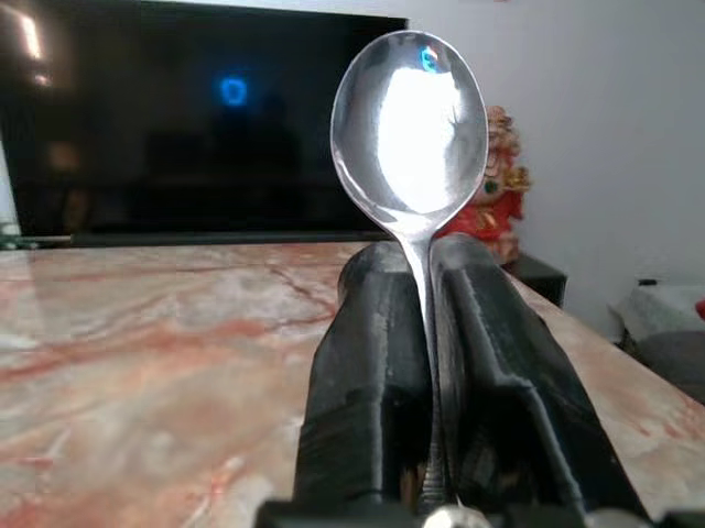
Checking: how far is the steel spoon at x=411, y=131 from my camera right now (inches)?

4.4

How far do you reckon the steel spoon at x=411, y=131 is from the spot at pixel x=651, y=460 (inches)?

13.6

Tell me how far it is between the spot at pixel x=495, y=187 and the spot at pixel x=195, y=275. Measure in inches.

36.0

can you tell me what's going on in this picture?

a black gripper is holding up a shiny metal spoon over a marble-patterned surface, with a big dark screen and a red and gold figurine behind it.

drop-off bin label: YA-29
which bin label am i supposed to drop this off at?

it goes to the bin labelled YA-29.

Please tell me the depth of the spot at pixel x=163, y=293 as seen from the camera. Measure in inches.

24.4

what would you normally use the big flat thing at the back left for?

watching shows and movies

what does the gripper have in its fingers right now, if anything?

it's holding a shiny metal spoon by the handle.

